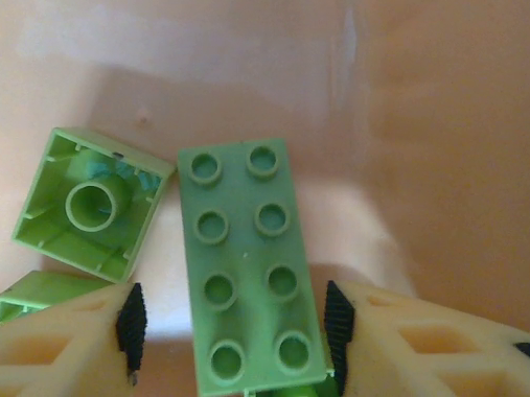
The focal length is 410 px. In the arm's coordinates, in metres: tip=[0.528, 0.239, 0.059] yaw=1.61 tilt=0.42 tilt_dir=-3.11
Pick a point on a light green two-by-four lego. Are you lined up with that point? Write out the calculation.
Light green two-by-four lego: at (245, 261)
Going straight down, the gripper lands at: (235, 292)
Offset right in the picture ≈ 0.002 m
Offset up in the picture ≈ 0.007 m
Picture right, in the arm's axes = (cos(yaw), sin(yaw)) = (cos(1.61), sin(1.61)) = (-0.039, 0.999)
Picture up, in the arm's axes = (-sin(yaw), cos(yaw)) = (-0.999, -0.039)
Move = offset right * picture right + offset up * picture up = 0.002 * (-0.039, 0.999) + 0.007 * (-0.999, -0.039) = (-0.007, 0.002) m
New position = tip + move = (0.528, 0.239) + (-0.007, 0.002) = (0.521, 0.241) m
Distance to move = sqrt((-0.007)^2 + 0.002^2) = 0.007 m
Lined up (within 0.02 m)? 0.007 < 0.02, so yes
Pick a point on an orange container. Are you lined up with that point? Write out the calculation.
Orange container: at (207, 21)
Going straight down, the gripper lands at: (235, 292)
Offset right in the picture ≈ -0.007 m
Offset up in the picture ≈ 0.073 m
Picture right, in the arm's axes = (cos(yaw), sin(yaw)) = (cos(1.61), sin(1.61)) = (-0.039, 0.999)
Picture up, in the arm's axes = (-sin(yaw), cos(yaw)) = (-0.999, -0.039)
Move = offset right * picture right + offset up * picture up = -0.007 * (-0.039, 0.999) + 0.073 * (-0.999, -0.039) = (-0.073, -0.010) m
New position = tip + move = (0.528, 0.239) + (-0.073, -0.010) = (0.455, 0.229) m
Distance to move = sqrt((-0.073)^2 + (-0.010)^2) = 0.074 m
Lined up (within 0.02 m)? 0.074 >= 0.02, so no
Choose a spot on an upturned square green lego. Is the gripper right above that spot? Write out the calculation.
Upturned square green lego: at (92, 205)
Going straight down, the gripper lands at: (235, 292)
Offset right in the picture ≈ -0.040 m
Offset up in the picture ≈ 0.020 m
Picture right, in the arm's axes = (cos(yaw), sin(yaw)) = (cos(1.61), sin(1.61)) = (-0.039, 0.999)
Picture up, in the arm's axes = (-sin(yaw), cos(yaw)) = (-0.999, -0.039)
Move = offset right * picture right + offset up * picture up = -0.040 * (-0.039, 0.999) + 0.020 * (-0.999, -0.039) = (-0.018, -0.041) m
New position = tip + move = (0.528, 0.239) + (-0.018, -0.041) = (0.510, 0.198) m
Distance to move = sqrt((-0.018)^2 + (-0.041)^2) = 0.045 m
Lined up (within 0.02 m)? 0.045 >= 0.02, so no
